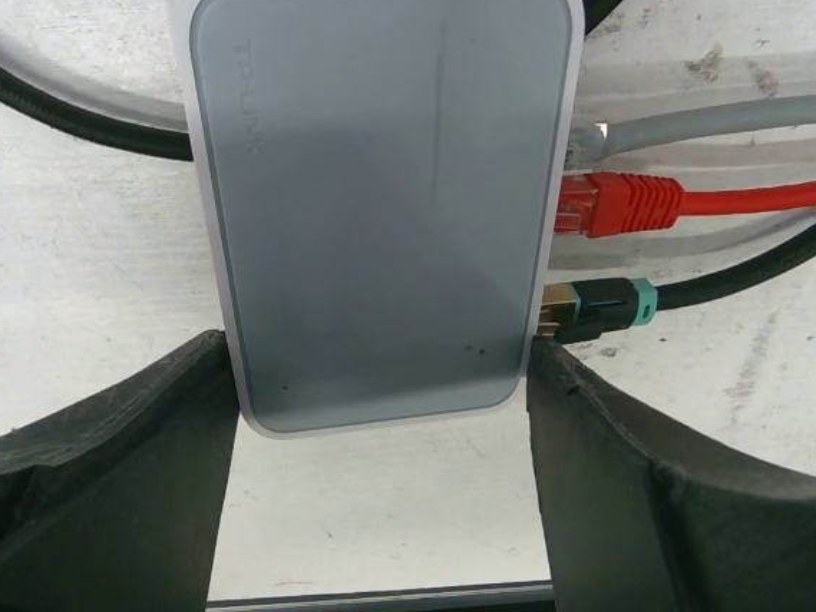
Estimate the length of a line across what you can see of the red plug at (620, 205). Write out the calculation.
Real size ~ 1.4 cm
Endpoints: (620, 174), (620, 232)
Size in pixels = 232 - 174 = 58 px
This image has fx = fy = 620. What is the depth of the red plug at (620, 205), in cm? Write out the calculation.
Distance = focal length * real size / size in pixels = 620 * 1.4 / 58 = 15.0 cm
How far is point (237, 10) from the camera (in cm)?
9.5
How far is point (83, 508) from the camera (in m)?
0.077
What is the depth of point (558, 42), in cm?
10.6
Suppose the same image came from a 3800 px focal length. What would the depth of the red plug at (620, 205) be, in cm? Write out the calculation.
Distance = focal length * real size / size in pixels = 3800 * 1.4 / 58 = 91.7 cm
